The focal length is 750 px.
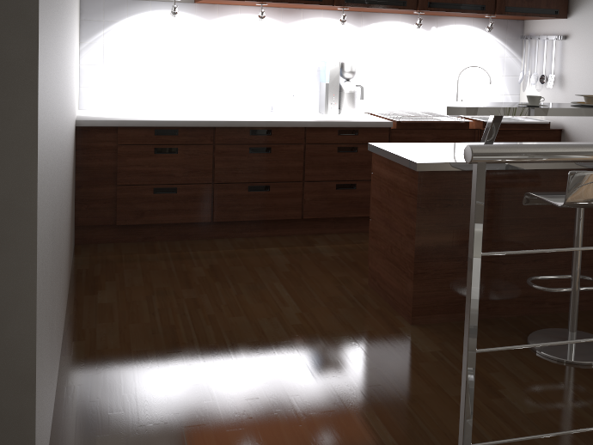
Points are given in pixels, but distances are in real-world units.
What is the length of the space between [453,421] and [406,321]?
38.0 inches

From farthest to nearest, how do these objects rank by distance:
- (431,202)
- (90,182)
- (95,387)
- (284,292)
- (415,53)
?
(415,53)
(90,182)
(284,292)
(431,202)
(95,387)

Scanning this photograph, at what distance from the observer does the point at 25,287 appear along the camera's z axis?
1.94 meters

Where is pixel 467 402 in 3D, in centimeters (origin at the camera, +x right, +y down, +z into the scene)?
(52, 54, 236)

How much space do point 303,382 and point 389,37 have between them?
342 centimetres

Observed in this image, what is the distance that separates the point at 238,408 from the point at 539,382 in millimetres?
1210

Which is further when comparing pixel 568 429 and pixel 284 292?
pixel 284 292

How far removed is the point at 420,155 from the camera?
3.71m

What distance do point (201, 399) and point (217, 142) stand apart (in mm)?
2334

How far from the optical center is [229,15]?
17.7 feet

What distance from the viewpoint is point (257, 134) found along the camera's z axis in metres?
5.03

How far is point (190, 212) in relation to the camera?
198 inches

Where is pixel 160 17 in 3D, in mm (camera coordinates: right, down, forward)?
(-978, -1456, 5282)

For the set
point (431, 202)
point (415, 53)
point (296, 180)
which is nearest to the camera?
point (431, 202)

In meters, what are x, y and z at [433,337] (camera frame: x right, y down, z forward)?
(0.63, 0.52, 3.57)

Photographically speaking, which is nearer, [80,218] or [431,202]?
[431,202]

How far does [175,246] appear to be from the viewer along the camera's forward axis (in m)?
4.96

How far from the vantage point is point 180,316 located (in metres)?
3.76

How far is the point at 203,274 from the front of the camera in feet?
14.4

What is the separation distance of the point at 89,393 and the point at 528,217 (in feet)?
7.08

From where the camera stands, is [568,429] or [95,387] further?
[95,387]

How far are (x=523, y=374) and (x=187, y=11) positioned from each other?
3470mm

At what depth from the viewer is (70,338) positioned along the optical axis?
11.4 ft
